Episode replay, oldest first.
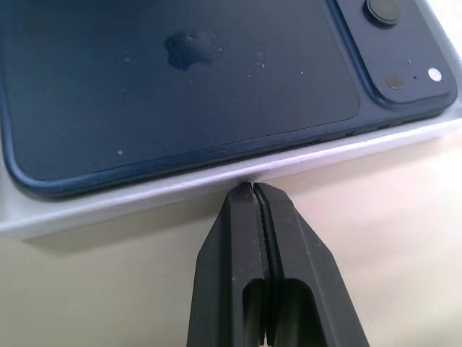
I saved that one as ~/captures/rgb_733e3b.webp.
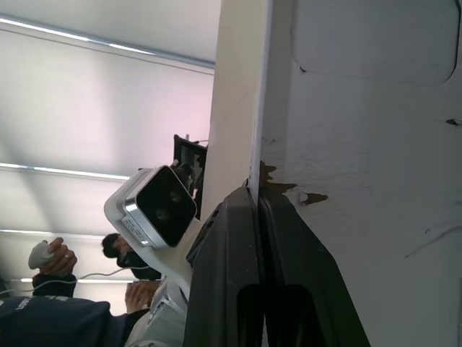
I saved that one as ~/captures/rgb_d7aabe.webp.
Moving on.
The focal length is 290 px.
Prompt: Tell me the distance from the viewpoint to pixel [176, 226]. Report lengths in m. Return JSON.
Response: {"estimate_m": 0.182}

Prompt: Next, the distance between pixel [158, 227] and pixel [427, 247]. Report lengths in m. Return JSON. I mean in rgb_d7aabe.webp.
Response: {"estimate_m": 0.138}

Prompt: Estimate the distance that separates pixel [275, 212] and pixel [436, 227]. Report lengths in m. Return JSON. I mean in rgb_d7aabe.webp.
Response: {"estimate_m": 0.100}

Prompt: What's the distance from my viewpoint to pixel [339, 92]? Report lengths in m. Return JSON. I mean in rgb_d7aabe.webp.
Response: {"estimate_m": 0.123}

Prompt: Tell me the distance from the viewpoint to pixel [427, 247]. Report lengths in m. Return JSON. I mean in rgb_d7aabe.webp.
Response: {"estimate_m": 0.128}

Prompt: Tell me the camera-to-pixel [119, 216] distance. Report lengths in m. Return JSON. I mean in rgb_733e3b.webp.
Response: {"estimate_m": 0.092}

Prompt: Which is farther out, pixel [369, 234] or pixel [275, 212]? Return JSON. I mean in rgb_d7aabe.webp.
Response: {"estimate": "pixel [369, 234]"}

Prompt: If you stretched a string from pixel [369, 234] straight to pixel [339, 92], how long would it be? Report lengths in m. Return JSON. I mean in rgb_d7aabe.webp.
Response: {"estimate_m": 0.063}

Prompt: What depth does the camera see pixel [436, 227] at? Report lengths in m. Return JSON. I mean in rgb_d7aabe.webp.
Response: {"estimate_m": 0.129}

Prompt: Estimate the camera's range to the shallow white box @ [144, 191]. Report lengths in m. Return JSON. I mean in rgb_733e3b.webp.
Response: {"estimate_m": 0.084}

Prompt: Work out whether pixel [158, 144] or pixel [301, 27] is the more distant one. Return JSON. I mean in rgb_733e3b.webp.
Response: {"estimate": "pixel [301, 27]"}

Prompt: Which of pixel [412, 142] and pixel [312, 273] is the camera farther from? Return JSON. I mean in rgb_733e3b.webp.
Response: {"estimate": "pixel [412, 142]"}

